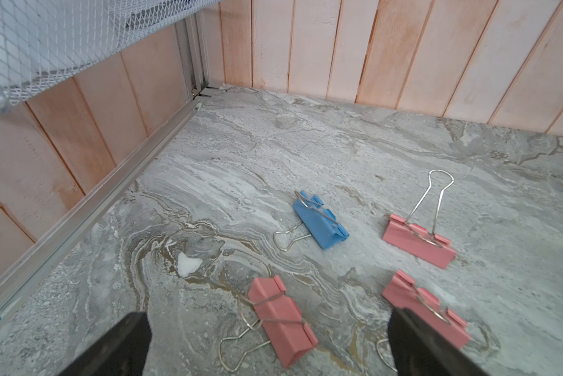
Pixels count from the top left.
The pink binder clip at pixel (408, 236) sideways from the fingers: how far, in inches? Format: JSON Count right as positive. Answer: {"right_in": 4.6}
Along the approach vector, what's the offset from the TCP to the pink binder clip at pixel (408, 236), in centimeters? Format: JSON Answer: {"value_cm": 10.6}
